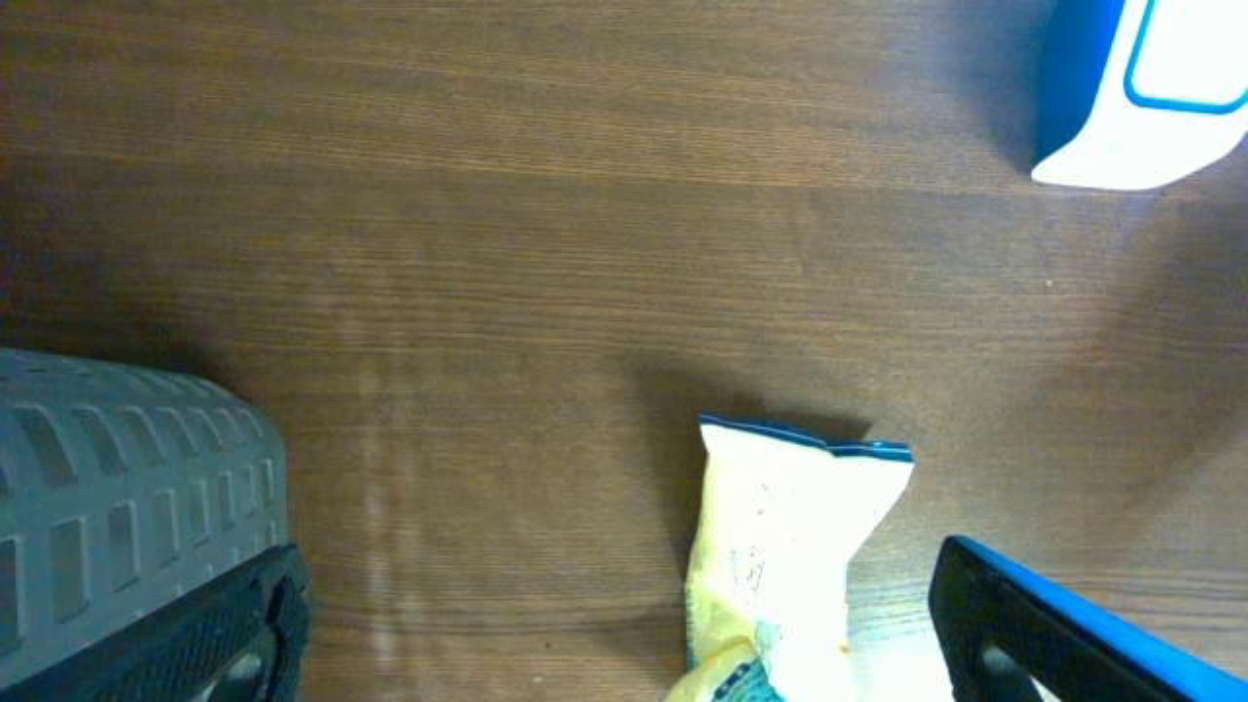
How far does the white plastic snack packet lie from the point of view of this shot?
approximately 32.6 centimeters

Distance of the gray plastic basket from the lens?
approximately 19.9 centimeters

